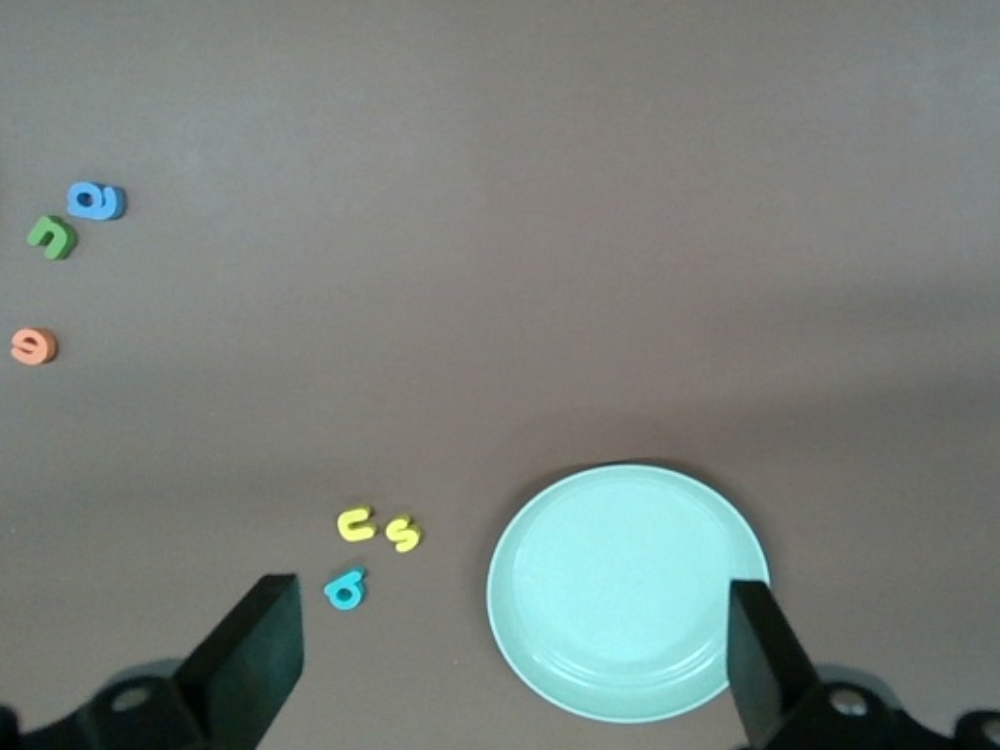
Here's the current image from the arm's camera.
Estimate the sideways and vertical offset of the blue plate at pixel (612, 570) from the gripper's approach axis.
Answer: 4.5 centimetres to the right, 15.5 centimetres down
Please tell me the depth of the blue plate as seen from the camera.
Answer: about 52.6 centimetres
